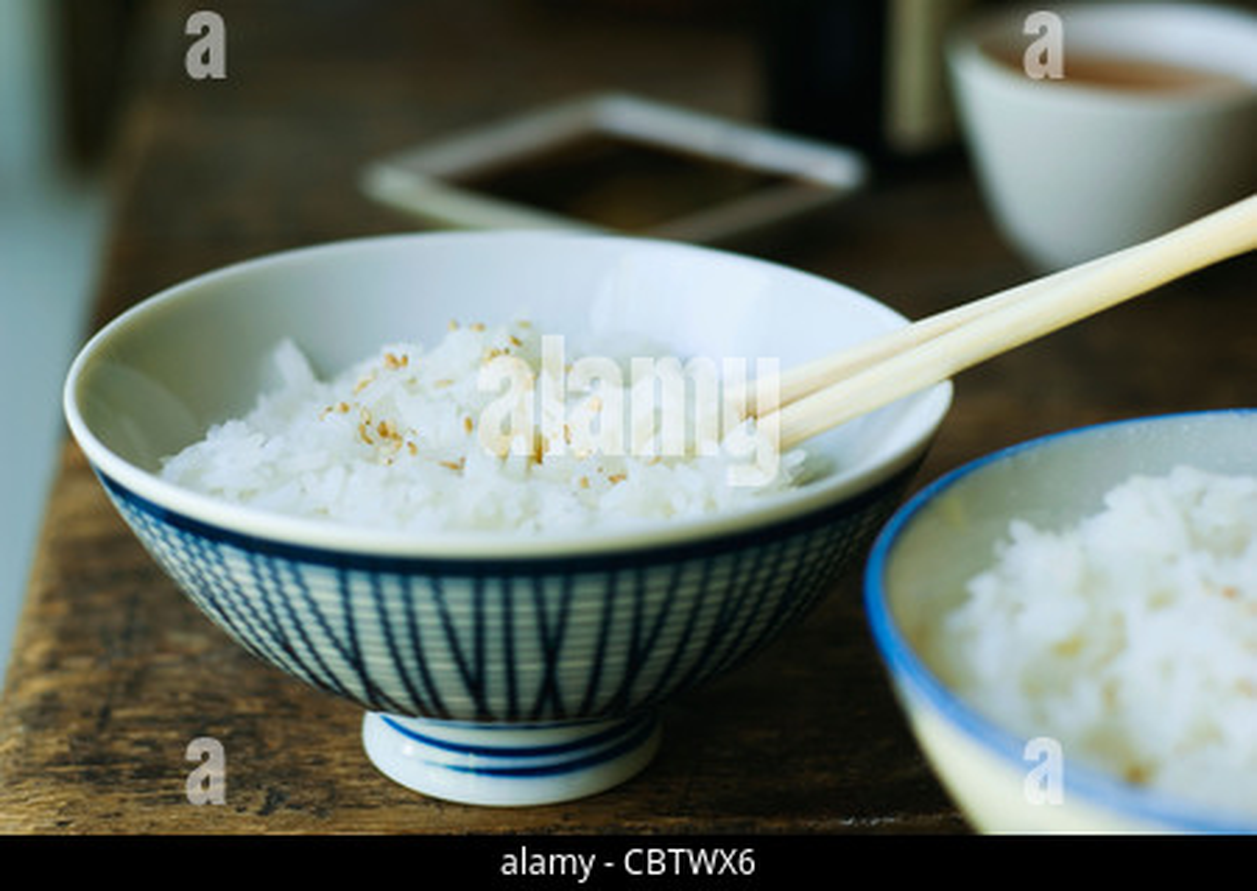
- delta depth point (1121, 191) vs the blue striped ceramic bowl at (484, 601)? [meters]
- 0.190 m
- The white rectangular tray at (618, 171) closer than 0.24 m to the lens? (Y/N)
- N
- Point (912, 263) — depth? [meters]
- 0.537 m
